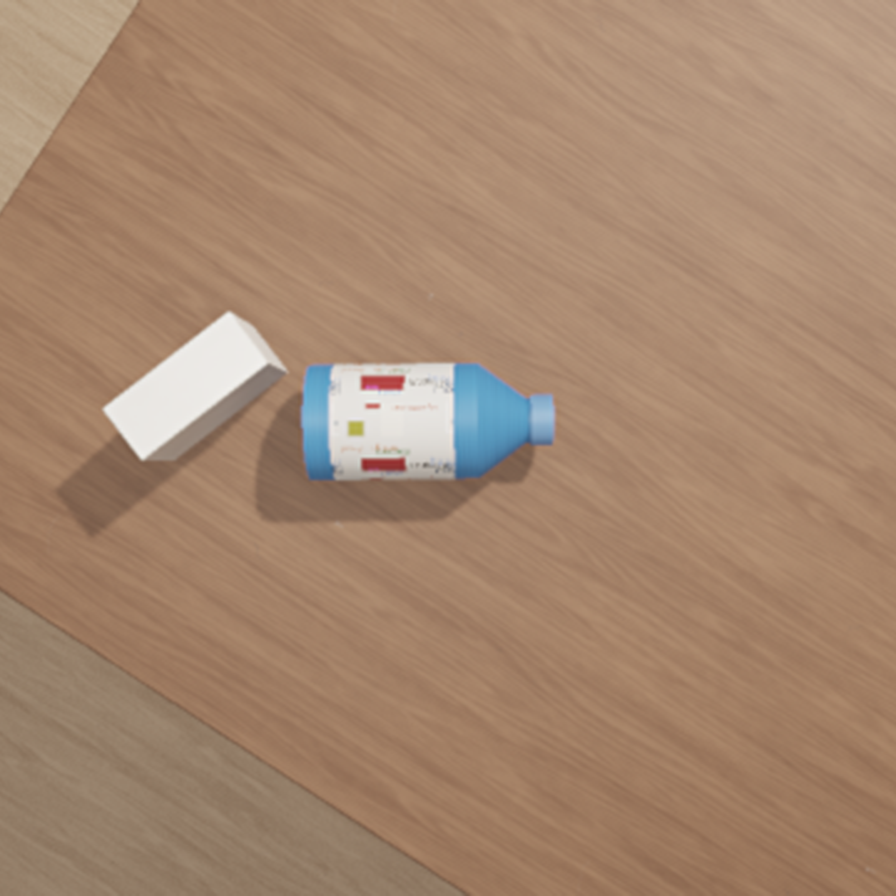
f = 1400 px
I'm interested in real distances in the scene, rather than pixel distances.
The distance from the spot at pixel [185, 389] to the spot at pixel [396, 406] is 118 mm.
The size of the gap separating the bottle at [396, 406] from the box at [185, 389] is 18 mm.
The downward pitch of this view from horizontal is 88 degrees.
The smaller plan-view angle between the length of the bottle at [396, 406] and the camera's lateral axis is 1 degree.
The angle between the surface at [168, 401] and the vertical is 90 degrees.
